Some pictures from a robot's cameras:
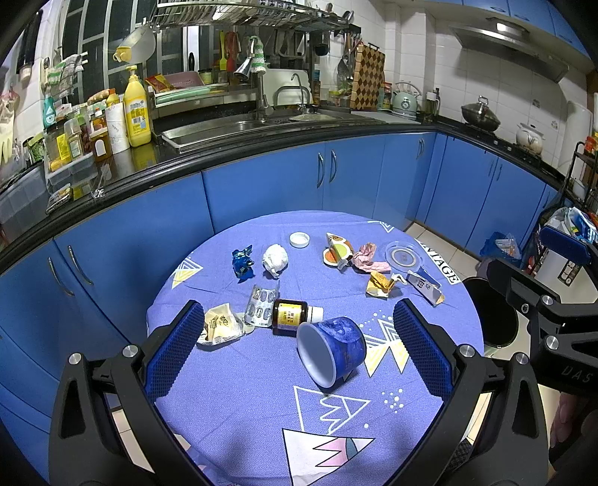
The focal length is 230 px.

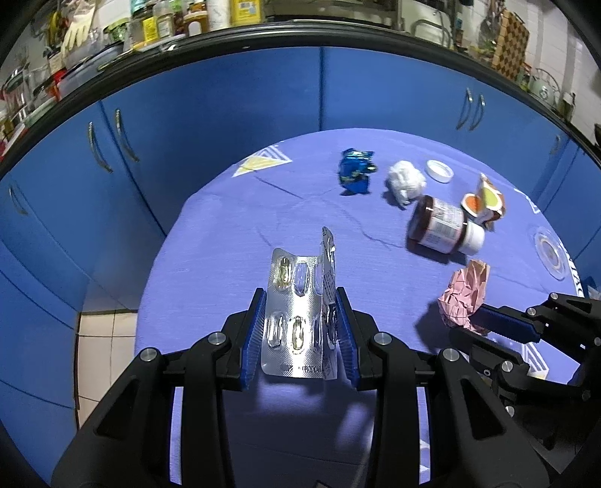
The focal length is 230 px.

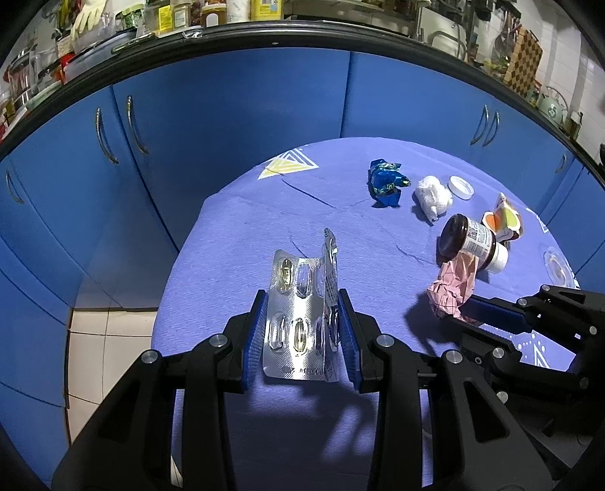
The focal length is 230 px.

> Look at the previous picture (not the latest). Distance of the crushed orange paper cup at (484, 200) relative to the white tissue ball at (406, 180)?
103mm.
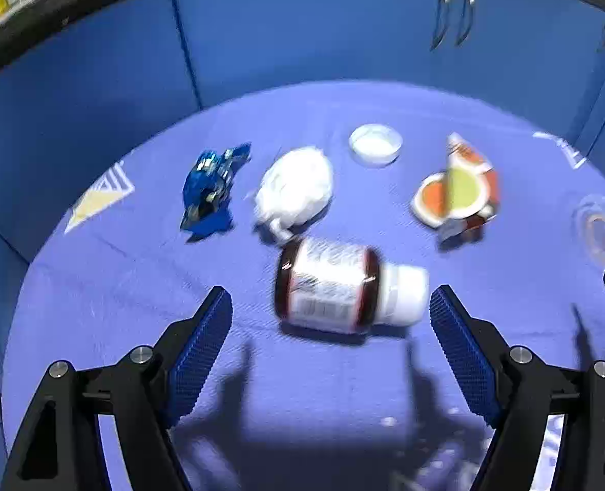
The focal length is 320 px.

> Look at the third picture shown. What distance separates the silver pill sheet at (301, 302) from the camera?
123mm.
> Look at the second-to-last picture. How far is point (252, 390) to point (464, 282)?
154mm.
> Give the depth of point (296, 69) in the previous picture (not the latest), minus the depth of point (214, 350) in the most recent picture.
172mm.
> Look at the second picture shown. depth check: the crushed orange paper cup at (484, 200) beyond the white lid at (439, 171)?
Nope.
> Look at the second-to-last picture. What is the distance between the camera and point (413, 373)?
59mm.
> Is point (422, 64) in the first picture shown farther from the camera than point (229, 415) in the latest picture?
Yep.
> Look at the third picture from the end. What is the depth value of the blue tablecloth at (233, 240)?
202mm.
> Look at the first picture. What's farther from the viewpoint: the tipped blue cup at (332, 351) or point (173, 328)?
The tipped blue cup at (332, 351).
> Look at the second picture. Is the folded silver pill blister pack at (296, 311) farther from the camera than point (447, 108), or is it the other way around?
Point (447, 108).
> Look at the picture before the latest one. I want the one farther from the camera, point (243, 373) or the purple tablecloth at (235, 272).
The purple tablecloth at (235, 272).
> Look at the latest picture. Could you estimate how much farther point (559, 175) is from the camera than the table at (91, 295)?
34mm.
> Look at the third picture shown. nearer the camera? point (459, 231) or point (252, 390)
Point (252, 390).
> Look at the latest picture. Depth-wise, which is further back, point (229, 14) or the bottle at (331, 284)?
Point (229, 14).
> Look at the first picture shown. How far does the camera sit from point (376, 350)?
292mm.
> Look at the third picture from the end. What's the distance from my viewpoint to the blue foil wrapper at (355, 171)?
222mm.
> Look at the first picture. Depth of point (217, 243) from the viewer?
479mm.
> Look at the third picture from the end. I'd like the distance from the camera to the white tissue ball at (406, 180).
215mm.
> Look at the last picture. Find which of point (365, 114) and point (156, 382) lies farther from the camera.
Point (365, 114).
